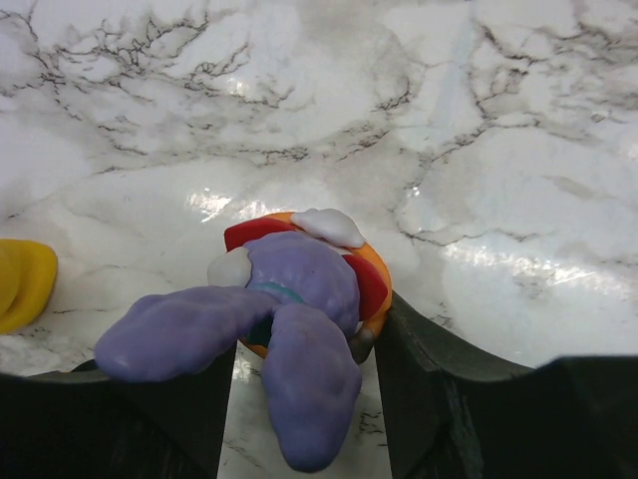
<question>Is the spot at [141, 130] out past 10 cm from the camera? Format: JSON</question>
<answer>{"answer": true}</answer>
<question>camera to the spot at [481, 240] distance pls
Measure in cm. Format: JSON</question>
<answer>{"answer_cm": 16.0}</answer>
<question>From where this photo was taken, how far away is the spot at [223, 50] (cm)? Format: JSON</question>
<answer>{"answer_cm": 18.4}</answer>
